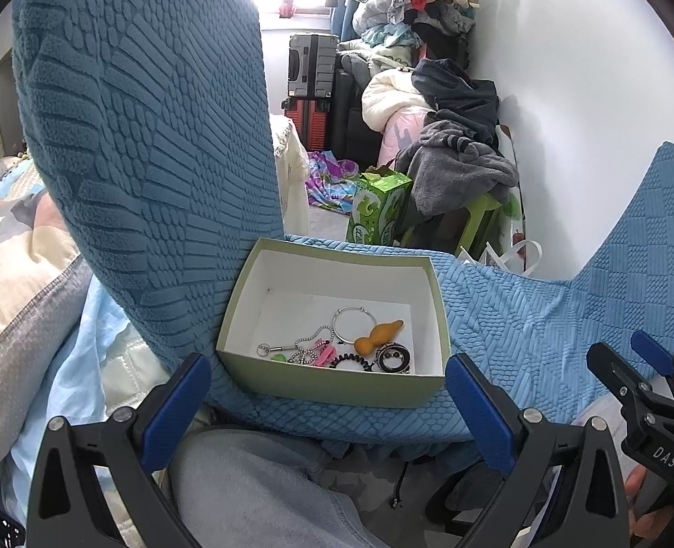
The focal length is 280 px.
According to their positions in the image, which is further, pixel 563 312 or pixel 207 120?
pixel 563 312

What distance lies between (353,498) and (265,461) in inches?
19.85

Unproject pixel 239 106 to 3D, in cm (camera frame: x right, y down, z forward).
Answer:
(-11.2, -19.6, 26.8)

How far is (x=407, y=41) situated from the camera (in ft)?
3.392

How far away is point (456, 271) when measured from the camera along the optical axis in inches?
20.01

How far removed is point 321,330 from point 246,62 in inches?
15.02

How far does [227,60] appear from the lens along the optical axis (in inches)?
8.38

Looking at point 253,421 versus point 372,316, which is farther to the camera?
point 372,316

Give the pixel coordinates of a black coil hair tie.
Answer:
(351,363)

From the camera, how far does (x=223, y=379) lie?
0.828ft

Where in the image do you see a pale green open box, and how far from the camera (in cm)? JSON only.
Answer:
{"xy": [332, 387], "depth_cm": 27.5}

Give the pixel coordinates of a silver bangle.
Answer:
[354,324]

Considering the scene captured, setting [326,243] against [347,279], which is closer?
[347,279]

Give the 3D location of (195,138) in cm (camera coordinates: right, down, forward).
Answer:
(-12.0, -11.6, 19.5)

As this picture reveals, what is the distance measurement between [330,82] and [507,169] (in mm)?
1101

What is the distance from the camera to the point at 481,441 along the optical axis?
0.246 ft

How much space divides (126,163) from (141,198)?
28 millimetres

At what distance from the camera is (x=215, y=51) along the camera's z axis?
0.617 ft

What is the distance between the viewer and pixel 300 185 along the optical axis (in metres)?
0.836

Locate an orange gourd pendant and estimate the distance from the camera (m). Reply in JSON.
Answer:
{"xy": [377, 340], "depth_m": 0.375}

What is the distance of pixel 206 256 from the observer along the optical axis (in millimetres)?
242
